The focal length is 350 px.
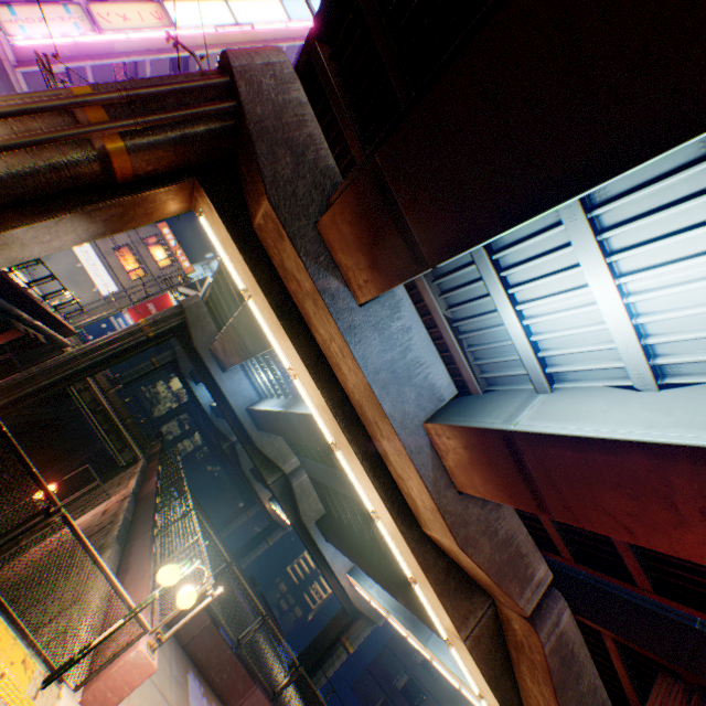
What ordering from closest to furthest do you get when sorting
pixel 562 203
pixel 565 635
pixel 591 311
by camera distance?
pixel 562 203, pixel 591 311, pixel 565 635

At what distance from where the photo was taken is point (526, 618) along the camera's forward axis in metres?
10.0

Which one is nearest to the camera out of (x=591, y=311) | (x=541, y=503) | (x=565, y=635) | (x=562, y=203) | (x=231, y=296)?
(x=562, y=203)

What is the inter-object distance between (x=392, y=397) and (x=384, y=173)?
4.81m

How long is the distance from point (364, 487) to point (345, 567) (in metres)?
24.9

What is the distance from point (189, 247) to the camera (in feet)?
215

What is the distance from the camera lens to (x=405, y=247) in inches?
251

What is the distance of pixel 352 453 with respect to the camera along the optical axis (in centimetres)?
958

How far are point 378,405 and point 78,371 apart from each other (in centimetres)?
2487

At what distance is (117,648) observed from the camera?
5.93 meters

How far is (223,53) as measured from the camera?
305 inches

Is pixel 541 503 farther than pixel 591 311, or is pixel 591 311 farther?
pixel 541 503

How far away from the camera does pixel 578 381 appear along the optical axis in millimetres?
6832

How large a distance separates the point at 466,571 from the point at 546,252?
374 inches

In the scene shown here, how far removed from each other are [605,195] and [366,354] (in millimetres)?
5131

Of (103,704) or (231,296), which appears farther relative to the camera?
(231,296)

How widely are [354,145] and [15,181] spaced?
639 cm

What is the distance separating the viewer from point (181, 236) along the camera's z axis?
65000mm

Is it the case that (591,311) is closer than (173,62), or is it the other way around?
(591,311)

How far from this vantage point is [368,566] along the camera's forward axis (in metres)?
22.2

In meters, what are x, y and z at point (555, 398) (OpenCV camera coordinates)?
(3.88, 0.88, 6.77)

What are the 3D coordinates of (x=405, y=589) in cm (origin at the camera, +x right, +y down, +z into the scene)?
(277, 1252, 1867)

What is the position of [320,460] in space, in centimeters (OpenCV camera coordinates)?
(-229, 757, 2486)
